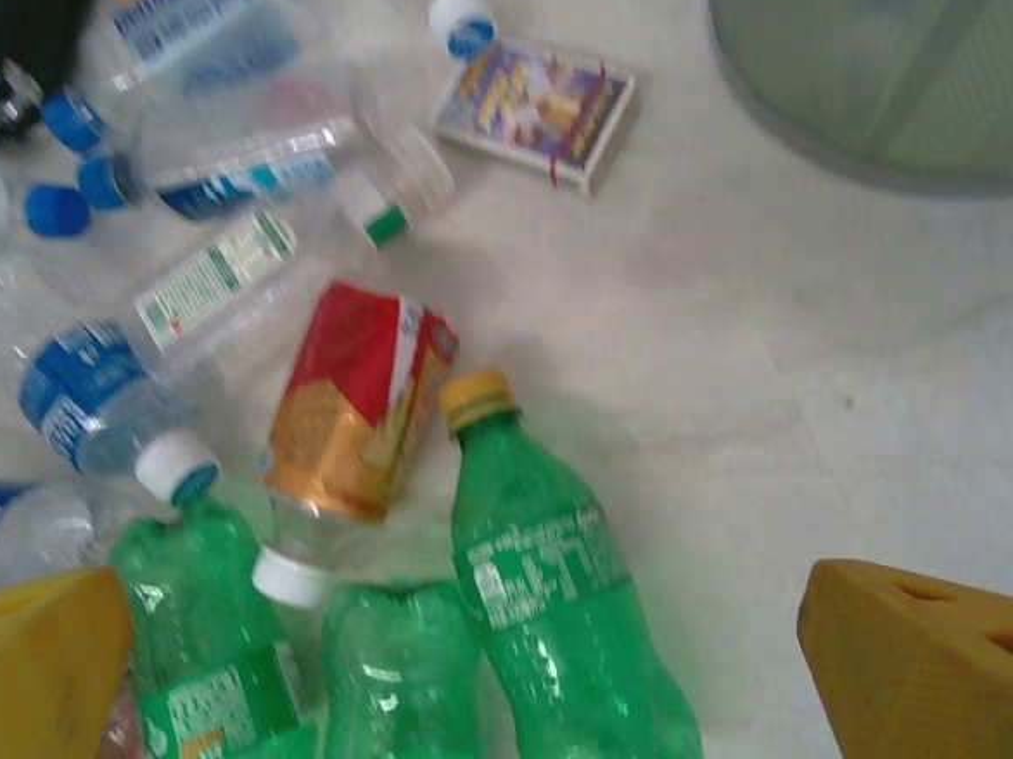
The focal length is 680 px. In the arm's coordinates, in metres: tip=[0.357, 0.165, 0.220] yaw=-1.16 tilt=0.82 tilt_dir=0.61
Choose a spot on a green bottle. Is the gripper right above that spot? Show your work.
Green bottle: pixel (547, 581)
Spot straight below the gripper: (550, 591)
Gap right in the image ≈ -0.001 m
Gap up in the image ≈ 0.003 m
Image right, in the arm's axes = (cos(yaw), sin(yaw)) = (cos(-1.16), sin(-1.16)) = (0.399, -0.917)
Image up, in the arm's axes = (-sin(yaw), cos(yaw)) = (0.917, 0.399)
Move = gap right * image right + gap up * image up = -0.001 * (0.399, -0.917) + 0.003 * (0.917, 0.399) = (0.002, 0.002) m
Goal = tip + move = (0.357, 0.165) + (0.002, 0.002) = (0.359, 0.167) m
Distance to move = sqrt(0.002^2 + 0.002^2) = 0.003 m
Lined up (within 0.02 m)? 0.003 < 0.02, so yes
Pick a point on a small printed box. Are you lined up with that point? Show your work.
Small printed box: pixel (547, 109)
Spot straight below the gripper: (550, 591)
Gap right in the image ≈ 0.008 m
Gap up in the image ≈ 0.218 m
Image right, in the arm's axes = (cos(yaw), sin(yaw)) = (cos(-1.16), sin(-1.16)) = (0.399, -0.917)
Image up, in the arm's axes = (-sin(yaw), cos(yaw)) = (0.917, 0.399)
Move = gap right * image right + gap up * image up = 0.008 * (0.399, -0.917) + 0.218 * (0.917, 0.399) = (0.203, 0.080) m
Goal = tip + move = (0.357, 0.165) + (0.203, 0.080) = (0.560, 0.245) m
Distance to move = sqrt(0.203^2 + 0.080^2) = 0.218 m
Lined up (within 0.02 m)? 0.218 >= 0.02, so no
